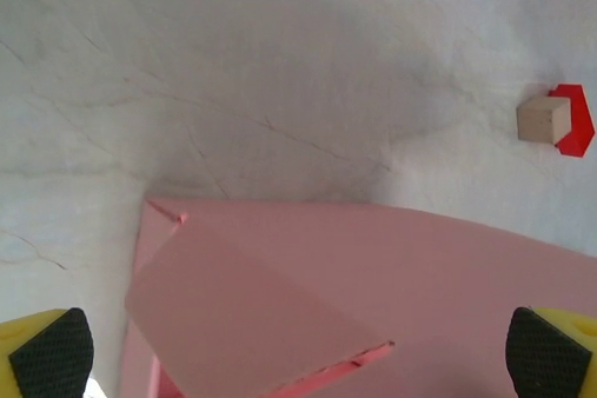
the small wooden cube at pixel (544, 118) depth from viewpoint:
37 centimeters
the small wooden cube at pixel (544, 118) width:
4 centimeters
